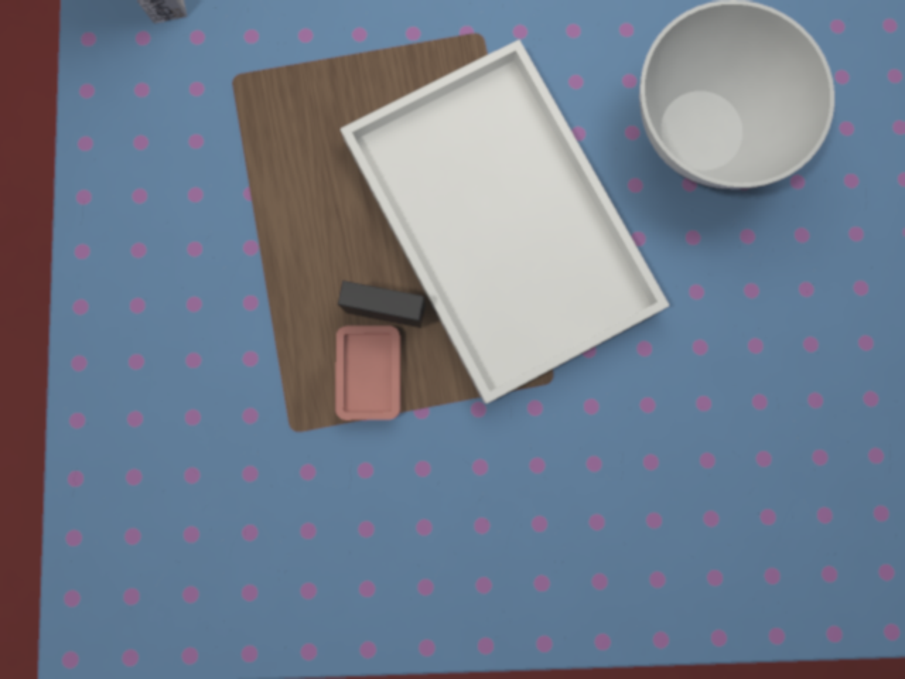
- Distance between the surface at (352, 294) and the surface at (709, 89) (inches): 14.4 inches
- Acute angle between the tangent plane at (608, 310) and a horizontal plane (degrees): 0°
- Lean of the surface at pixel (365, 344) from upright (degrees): 90°
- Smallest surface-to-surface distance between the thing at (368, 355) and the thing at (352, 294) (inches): 0.2 inches
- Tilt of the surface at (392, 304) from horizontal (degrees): 0°
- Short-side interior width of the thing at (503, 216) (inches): 6.2 inches
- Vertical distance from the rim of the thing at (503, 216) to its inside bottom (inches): 0.7 inches
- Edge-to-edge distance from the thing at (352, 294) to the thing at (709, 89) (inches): 8.5 inches
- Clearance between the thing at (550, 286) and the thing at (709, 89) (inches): 2.0 inches
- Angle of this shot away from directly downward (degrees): 6°
